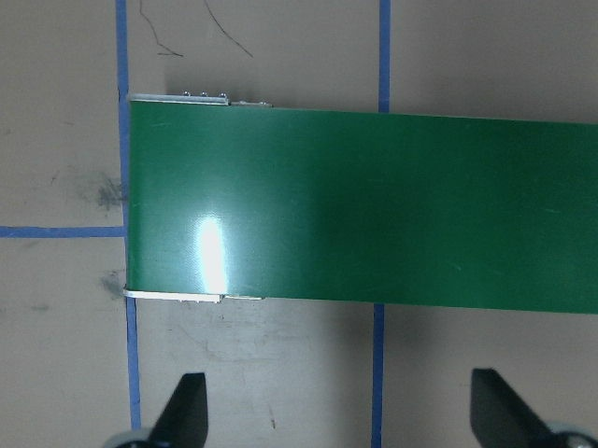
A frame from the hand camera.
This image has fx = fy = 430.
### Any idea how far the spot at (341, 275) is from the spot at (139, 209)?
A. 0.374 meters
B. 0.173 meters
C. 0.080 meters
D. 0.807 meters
B.

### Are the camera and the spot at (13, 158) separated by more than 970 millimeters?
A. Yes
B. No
B.

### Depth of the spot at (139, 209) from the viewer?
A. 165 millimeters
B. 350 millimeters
B.

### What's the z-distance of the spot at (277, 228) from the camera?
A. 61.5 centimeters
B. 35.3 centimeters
B.

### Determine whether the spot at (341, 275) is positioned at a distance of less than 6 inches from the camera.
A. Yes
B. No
B.

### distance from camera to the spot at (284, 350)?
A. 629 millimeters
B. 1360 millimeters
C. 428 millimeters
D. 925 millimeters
C.

